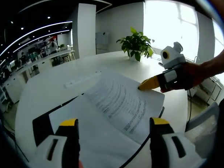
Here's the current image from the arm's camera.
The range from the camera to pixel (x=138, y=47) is 2.2 ft.
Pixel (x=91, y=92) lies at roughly 1.1 ft from the camera.
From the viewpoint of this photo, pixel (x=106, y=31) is 8.8 ft away.
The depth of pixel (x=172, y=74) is 0.4 ft.
